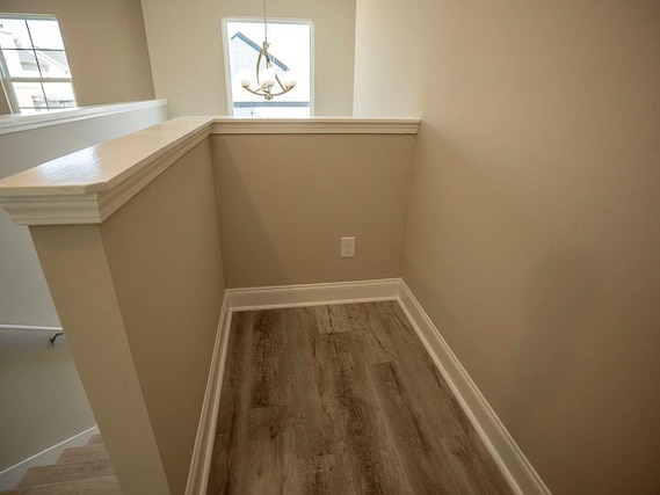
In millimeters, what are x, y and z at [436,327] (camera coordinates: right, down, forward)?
(520, 389, 1675)

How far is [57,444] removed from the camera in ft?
7.84

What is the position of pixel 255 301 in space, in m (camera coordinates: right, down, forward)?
(-0.44, 0.32, 2.06)

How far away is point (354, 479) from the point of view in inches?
45.3

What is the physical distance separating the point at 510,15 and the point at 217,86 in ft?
16.0

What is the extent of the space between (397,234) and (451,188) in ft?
1.99

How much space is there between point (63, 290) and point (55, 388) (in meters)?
2.61

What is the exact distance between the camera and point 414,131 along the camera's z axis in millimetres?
1782

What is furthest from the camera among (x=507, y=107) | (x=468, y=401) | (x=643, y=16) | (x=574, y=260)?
(x=468, y=401)

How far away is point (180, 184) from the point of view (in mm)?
1057

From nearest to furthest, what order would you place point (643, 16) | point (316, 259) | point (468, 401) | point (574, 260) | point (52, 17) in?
1. point (643, 16)
2. point (574, 260)
3. point (468, 401)
4. point (316, 259)
5. point (52, 17)

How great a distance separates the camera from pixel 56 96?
16.7 ft

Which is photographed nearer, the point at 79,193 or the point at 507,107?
the point at 79,193

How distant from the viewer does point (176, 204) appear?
1009mm

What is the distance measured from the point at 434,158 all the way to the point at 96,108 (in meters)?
2.78

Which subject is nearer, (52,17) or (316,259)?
(316,259)

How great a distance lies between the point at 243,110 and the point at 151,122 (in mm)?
1476

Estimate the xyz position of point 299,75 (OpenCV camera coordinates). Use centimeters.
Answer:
(-46, -262, 529)

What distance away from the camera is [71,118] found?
2407 millimetres

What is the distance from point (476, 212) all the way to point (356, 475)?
1.02m

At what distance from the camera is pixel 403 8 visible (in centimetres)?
188

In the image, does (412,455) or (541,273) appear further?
(412,455)

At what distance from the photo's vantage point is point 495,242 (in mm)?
1184
